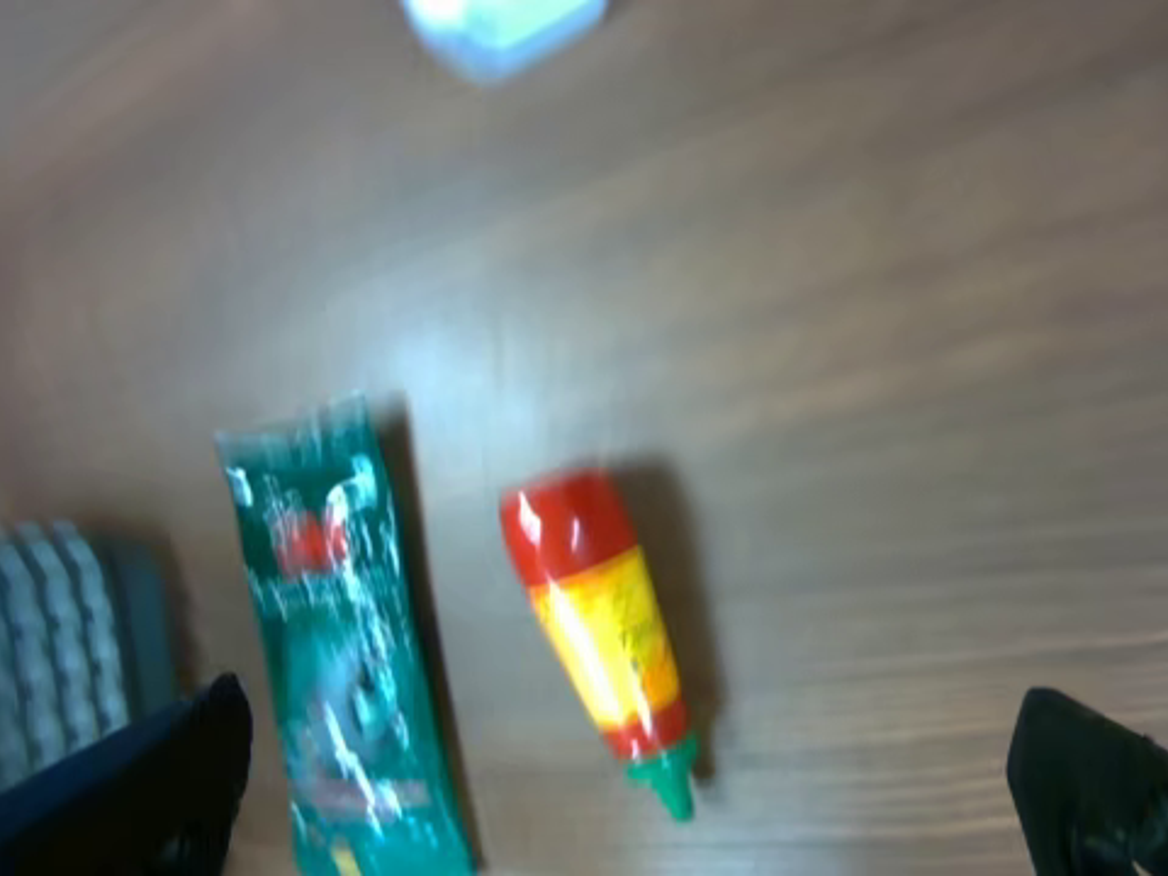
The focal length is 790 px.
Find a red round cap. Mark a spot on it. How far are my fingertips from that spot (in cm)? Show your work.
Where the fingertips would meet: at (628, 725), depth ≈ 9.5 cm
Red round cap: at (565, 519), depth ≈ 37.1 cm
Forward = object depth - fingertip depth = 37.1 - 9.5 = 27.6 cm
Right of the fingertips ≈ -3.0 cm
Down from the fingertips ≈ 0.5 cm
Total distance = sqrt(forward^2 + right^2 + down^2) = sqrt(27.6^2 + (-3.0)^2 + 0.5^2) = 27.8 cm
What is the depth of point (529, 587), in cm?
38.1
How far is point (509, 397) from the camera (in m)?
0.446
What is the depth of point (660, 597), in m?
0.412
